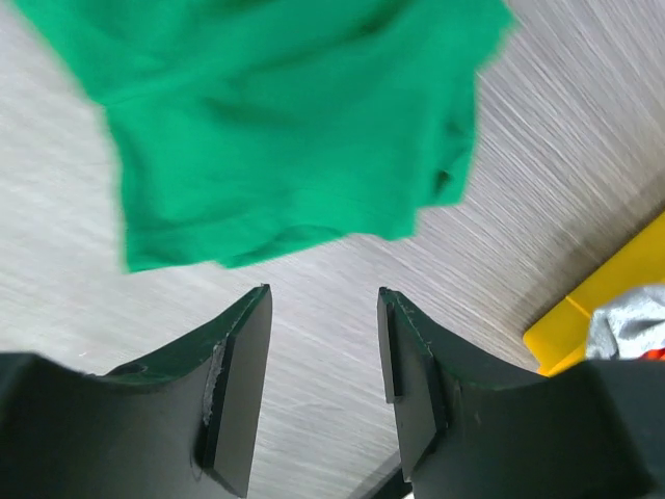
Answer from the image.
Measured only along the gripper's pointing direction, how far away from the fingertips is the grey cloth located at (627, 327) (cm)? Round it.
4 cm.

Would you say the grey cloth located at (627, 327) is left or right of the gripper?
Right.

